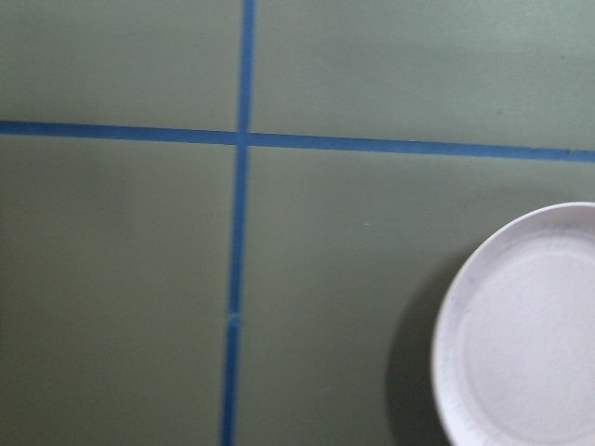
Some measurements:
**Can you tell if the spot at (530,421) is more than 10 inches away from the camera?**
yep

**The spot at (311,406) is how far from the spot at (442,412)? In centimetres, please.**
about 9.6 centimetres

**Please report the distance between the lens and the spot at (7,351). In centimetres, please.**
about 30.9 centimetres

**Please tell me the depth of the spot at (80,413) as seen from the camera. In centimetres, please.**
about 31.3 centimetres

